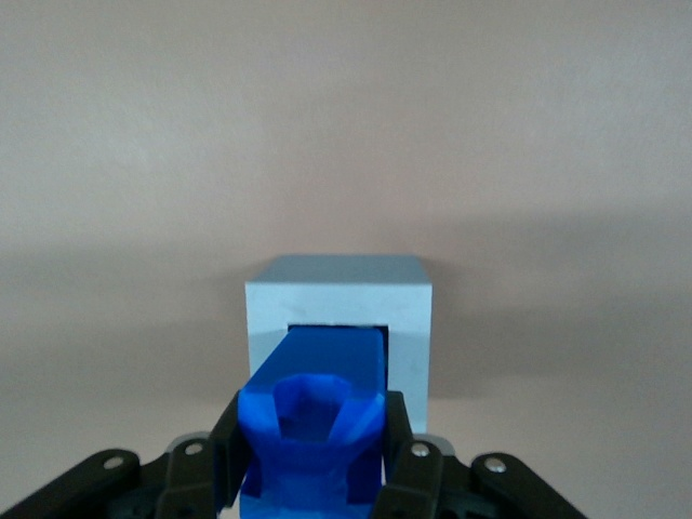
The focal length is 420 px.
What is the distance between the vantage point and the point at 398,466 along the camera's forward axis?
98 mm

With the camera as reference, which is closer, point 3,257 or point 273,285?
point 273,285

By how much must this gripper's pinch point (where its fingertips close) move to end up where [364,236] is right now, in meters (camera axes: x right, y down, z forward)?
(0.019, -0.069, 0.117)

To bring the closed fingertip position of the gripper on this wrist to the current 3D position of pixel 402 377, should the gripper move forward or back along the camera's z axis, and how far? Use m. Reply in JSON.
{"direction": "forward", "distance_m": 0.053}

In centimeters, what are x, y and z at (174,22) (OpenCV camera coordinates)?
(-10.7, -14.5, 25.1)

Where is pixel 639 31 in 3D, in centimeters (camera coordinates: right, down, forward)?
(16.9, -13.4, 24.2)

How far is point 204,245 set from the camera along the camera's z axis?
278 millimetres

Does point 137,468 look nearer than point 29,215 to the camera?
Yes

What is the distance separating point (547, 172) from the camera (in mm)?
259

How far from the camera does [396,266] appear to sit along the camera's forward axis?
23.9 centimetres

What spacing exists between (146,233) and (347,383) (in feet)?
0.67

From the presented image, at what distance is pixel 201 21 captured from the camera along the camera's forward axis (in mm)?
250

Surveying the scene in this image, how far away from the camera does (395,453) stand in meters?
0.11

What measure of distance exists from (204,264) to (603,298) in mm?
267

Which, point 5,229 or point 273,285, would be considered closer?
point 273,285

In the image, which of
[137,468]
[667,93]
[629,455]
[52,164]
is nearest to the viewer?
[137,468]

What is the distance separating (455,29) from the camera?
245 millimetres

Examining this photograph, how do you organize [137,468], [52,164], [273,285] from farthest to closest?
[52,164], [273,285], [137,468]

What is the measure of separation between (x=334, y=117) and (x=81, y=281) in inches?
8.13

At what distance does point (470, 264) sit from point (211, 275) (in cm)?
17.3

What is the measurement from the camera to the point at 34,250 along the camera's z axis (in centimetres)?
28.3

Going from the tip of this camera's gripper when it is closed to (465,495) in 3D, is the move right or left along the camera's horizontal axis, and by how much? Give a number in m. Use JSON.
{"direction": "right", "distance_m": 0.036}

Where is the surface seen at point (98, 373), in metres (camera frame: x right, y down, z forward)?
(-0.183, 0.082, 0.299)

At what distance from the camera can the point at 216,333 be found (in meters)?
0.29

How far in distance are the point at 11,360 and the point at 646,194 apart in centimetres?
45.0

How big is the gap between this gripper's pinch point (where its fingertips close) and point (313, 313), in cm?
5.5

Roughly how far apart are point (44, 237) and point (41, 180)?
3.9 cm
